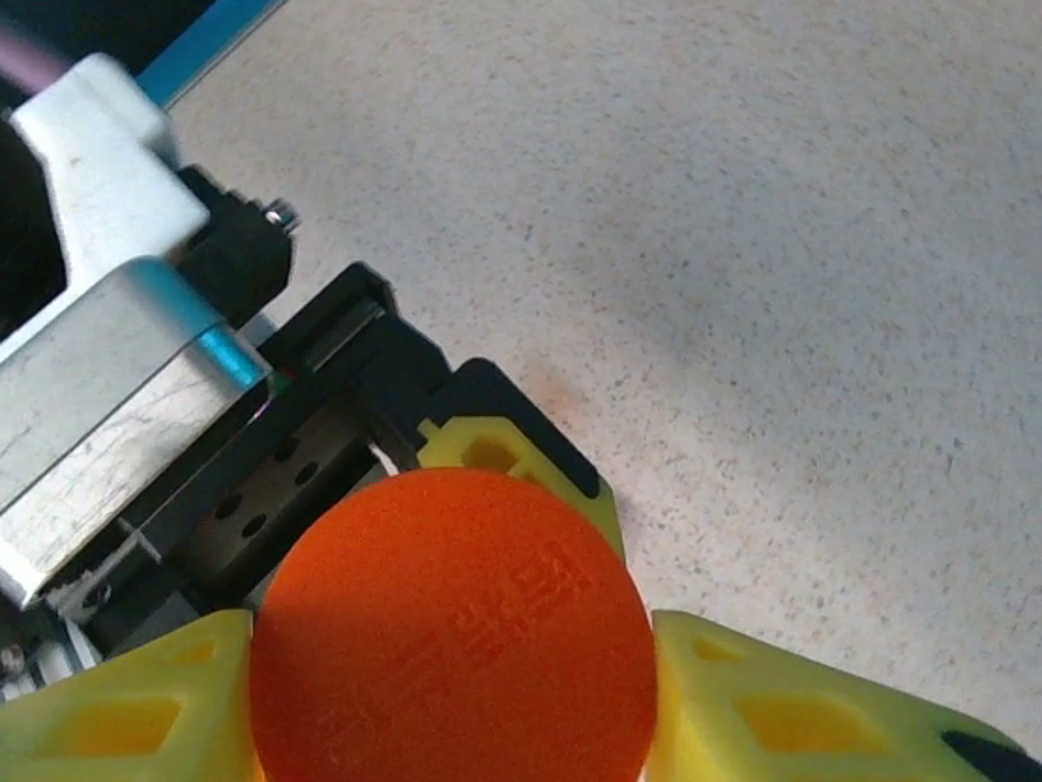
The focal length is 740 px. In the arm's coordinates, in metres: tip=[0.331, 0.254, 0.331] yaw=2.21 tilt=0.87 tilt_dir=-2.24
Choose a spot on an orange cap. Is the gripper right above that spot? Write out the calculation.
Orange cap: pixel (452, 649)
Going straight down, the gripper lands at: (455, 657)
Gap right in the image ≈ 0.002 m
Gap up in the image ≈ 0.001 m
Image right, in the arm's axes = (cos(yaw), sin(yaw)) = (cos(2.21), sin(2.21)) = (-0.597, 0.803)
Image up, in the arm's axes = (-sin(yaw), cos(yaw)) = (-0.803, -0.597)
Move = gap right × image right + gap up × image up = 0.002 × (-0.597, 0.803) + 0.001 × (-0.803, -0.597) = (-0.002, 0.001) m
New position = tip + move = (0.331, 0.254) + (-0.002, 0.001) = (0.329, 0.255) m
Length of the move = √((-0.002)² + 0.001²) = 0.002 m
Lined up (within 0.02 m)? 0.002 < 0.02, so yes
